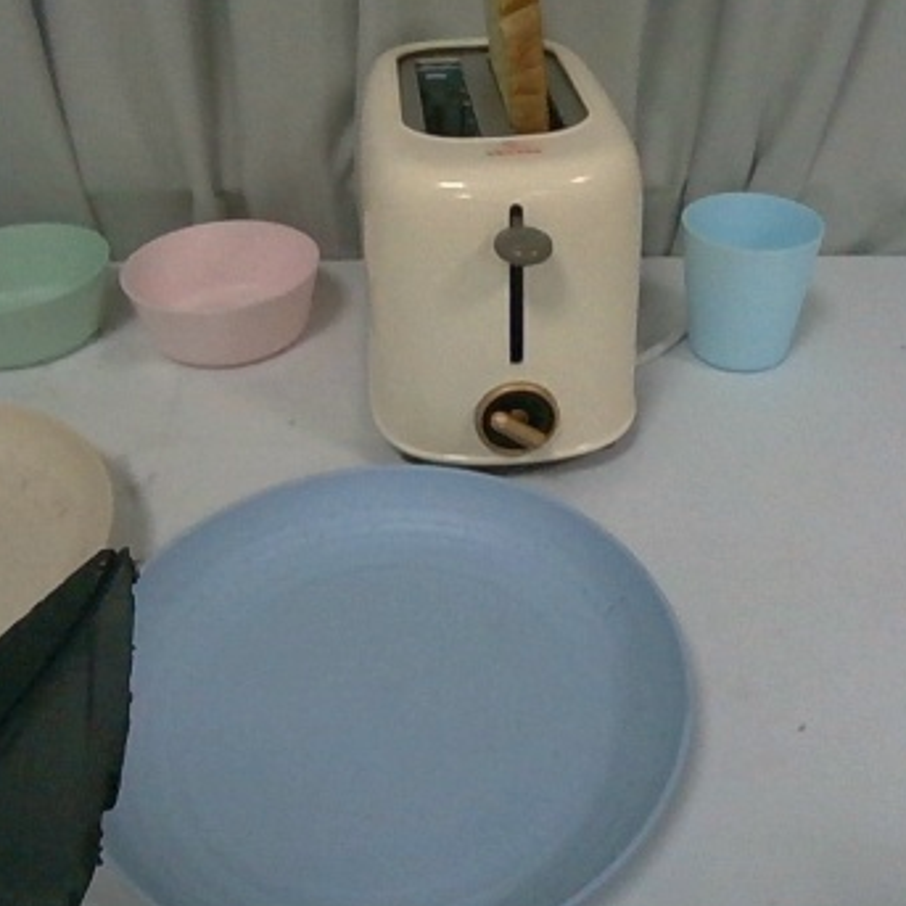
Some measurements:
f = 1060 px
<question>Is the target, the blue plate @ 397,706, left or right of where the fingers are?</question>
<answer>left</answer>
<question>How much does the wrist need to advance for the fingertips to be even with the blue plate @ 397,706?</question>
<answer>around 19.3cm</answer>
